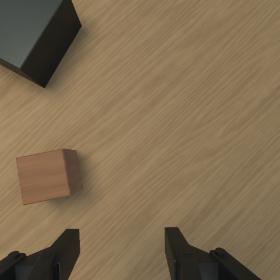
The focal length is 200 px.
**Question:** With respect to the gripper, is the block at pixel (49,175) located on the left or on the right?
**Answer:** left

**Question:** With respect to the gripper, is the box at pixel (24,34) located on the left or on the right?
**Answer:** left

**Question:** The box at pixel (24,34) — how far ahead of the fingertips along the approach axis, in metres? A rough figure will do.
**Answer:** 0.07 m

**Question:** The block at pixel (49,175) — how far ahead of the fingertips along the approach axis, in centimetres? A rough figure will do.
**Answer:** 6 cm

